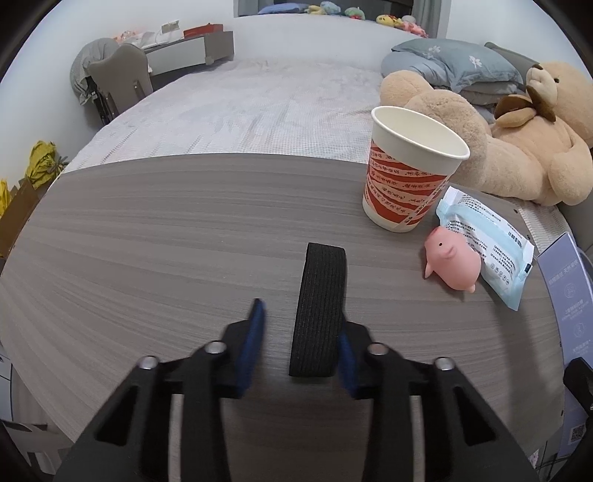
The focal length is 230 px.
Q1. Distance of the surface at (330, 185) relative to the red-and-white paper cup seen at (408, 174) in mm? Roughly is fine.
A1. It's about 85 millimeters.

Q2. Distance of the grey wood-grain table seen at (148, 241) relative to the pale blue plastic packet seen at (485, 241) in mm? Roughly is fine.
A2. It's about 265 millimeters.

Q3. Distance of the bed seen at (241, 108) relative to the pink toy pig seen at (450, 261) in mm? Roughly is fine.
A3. It's about 641 millimeters.

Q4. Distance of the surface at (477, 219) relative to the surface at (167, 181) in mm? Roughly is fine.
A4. It's about 288 millimeters.

